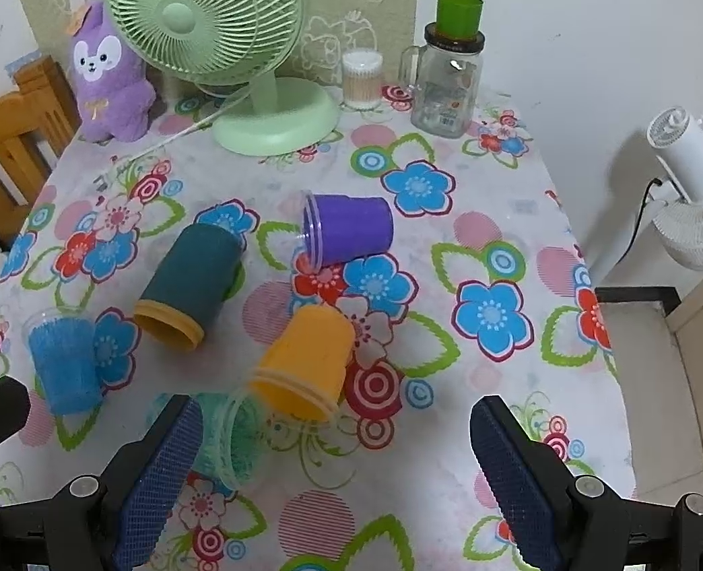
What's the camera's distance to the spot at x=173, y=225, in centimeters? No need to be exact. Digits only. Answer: 43
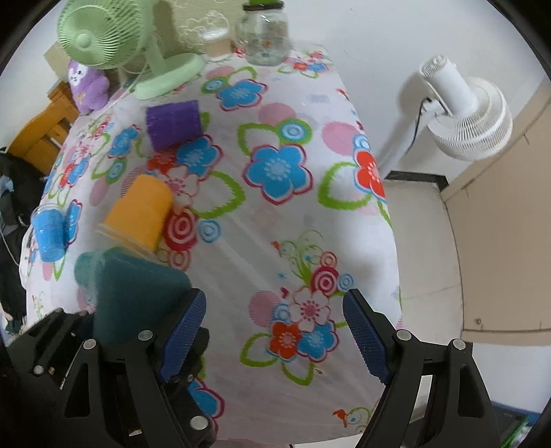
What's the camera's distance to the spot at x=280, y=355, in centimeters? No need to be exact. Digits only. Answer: 18
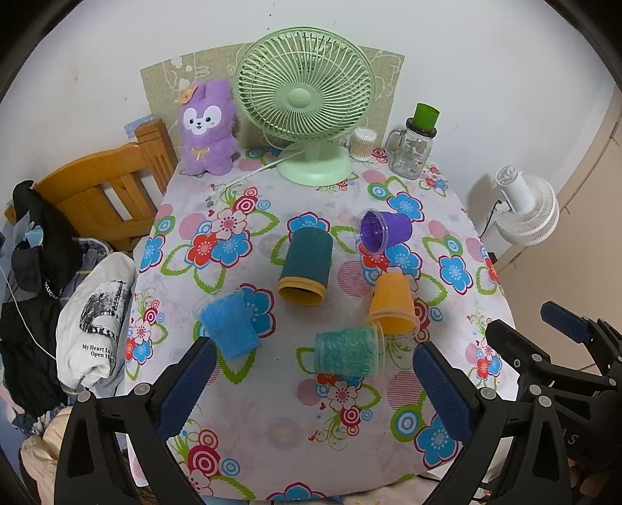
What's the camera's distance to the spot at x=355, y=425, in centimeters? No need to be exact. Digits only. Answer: 27
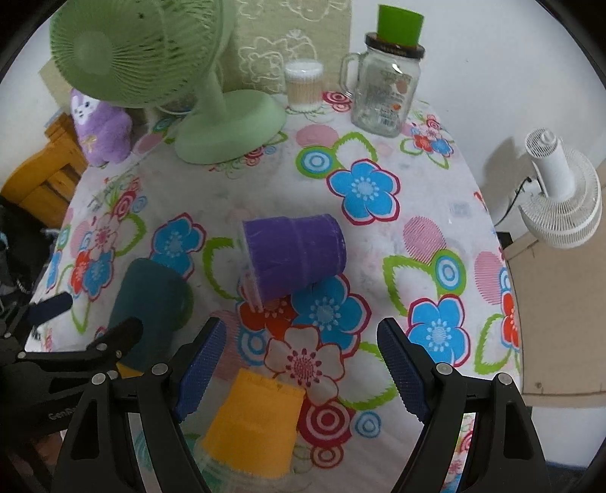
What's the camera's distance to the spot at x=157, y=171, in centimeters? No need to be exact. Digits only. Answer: 28
